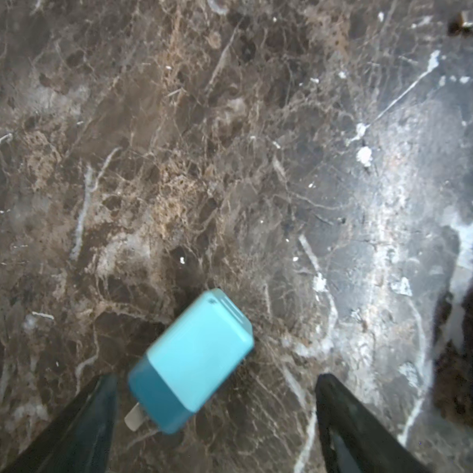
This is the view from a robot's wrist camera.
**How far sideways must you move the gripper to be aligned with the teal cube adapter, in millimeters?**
9 mm left

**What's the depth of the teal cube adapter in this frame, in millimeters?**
96 mm

